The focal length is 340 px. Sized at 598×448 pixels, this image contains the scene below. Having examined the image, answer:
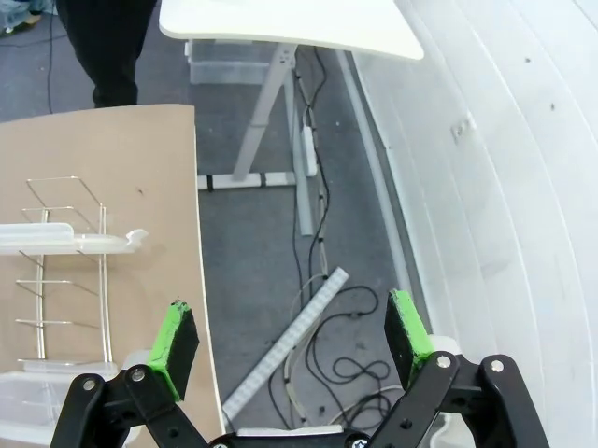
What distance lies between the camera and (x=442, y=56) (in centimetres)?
105.2

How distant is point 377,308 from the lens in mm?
1490

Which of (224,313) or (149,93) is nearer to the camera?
(224,313)

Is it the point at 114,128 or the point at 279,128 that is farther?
the point at 279,128

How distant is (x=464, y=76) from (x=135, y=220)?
107.7 centimetres

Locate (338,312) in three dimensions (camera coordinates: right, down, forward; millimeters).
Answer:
(155, 355, 1425)

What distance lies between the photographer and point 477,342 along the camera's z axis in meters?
1.037

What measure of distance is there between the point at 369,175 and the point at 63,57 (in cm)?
184.1

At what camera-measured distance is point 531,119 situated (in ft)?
2.448

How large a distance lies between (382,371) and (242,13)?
1.423 m

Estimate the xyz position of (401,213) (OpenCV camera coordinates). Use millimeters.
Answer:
(452, -76, 1513)

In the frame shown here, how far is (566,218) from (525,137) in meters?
0.255

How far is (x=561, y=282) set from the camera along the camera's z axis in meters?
0.712

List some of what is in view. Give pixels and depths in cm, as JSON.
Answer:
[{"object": "power strip", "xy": [285, 341], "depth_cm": 129.4}, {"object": "lid", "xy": [65, 242], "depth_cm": 22.8}]

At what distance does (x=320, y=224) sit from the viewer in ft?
5.032

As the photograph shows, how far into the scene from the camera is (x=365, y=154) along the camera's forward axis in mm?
1786

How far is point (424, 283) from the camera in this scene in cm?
133.3
